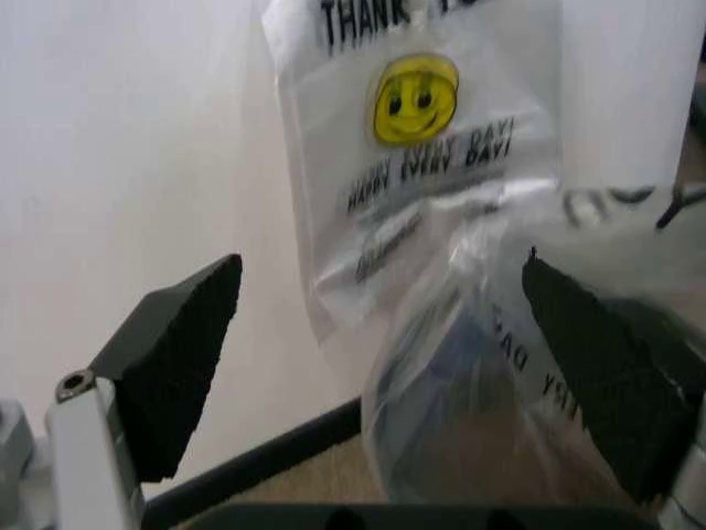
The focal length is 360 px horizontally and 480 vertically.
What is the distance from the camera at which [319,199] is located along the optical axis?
0.365 meters

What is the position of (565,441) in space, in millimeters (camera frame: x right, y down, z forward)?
(184, 113, 305)

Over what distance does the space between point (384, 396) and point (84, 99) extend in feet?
1.156

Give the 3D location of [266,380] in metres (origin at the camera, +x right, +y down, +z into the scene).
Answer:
(-0.120, 0.120, 0.501)

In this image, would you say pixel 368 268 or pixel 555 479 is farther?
pixel 368 268

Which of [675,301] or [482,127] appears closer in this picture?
[675,301]

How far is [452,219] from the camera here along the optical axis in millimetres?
457

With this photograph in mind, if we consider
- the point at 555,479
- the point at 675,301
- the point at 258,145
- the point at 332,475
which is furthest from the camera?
the point at 332,475

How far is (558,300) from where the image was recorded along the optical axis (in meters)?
0.107

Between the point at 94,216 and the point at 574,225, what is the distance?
44.9 centimetres

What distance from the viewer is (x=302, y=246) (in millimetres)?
366

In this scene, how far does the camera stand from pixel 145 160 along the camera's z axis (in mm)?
373

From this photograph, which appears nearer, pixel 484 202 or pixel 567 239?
pixel 567 239

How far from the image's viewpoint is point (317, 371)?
52.2 cm

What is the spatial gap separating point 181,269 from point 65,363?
0.157 meters

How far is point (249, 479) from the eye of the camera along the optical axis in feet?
1.754

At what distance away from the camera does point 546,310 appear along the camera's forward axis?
0.112 meters

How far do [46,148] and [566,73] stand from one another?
0.628 metres

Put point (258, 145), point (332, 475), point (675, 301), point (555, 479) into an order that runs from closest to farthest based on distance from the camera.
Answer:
1. point (675, 301)
2. point (555, 479)
3. point (258, 145)
4. point (332, 475)

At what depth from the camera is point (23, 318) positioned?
384mm

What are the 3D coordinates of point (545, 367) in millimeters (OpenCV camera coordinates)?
(160, 62, 293)

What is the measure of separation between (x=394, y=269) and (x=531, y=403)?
203 mm

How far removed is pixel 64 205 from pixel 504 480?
18.91 inches
